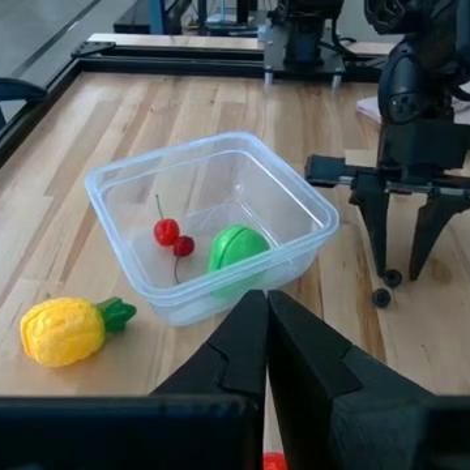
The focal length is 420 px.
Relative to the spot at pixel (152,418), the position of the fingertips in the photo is higher.
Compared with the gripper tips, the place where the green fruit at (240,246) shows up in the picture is higher.
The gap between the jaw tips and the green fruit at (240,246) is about 23 cm.
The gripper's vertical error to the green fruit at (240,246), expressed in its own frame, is 7 cm down.
